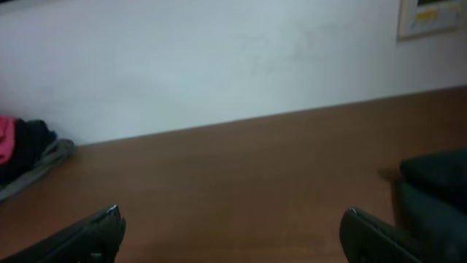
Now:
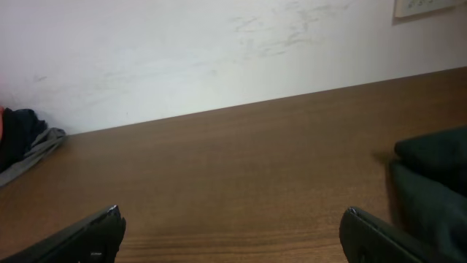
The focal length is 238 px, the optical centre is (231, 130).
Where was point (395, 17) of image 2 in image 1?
[398, 37]
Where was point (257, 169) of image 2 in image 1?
[263, 184]
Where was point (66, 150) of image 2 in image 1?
[74, 161]
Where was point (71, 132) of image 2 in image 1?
[79, 143]
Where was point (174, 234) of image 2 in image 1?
[180, 249]
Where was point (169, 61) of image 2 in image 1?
[177, 75]
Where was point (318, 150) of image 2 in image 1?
[323, 167]
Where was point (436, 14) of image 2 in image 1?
[439, 33]
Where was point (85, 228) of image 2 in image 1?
on the gripper
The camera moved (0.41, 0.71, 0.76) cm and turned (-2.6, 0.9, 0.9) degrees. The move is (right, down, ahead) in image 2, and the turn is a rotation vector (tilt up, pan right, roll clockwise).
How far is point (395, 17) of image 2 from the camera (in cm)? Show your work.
Same point in image 1: (398, 37)
Lens distortion: small
With the camera's turn undone = (398, 37) rotated by (2.6, -0.9, -0.9) degrees = (394, 23)
Parallax in y = 23 - 17 = 6 px, too small to triangulate
Depth by eye ~ 50.8 cm
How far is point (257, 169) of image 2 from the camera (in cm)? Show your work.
Same point in image 1: (263, 184)
Lens distortion: small
With the camera's turn undone = (263, 184) rotated by (2.6, -0.9, -0.9) degrees = (260, 172)
Parallax in x = 260 - 257 = 3 px, too small to triangulate
Depth by eye ~ 38.7 cm
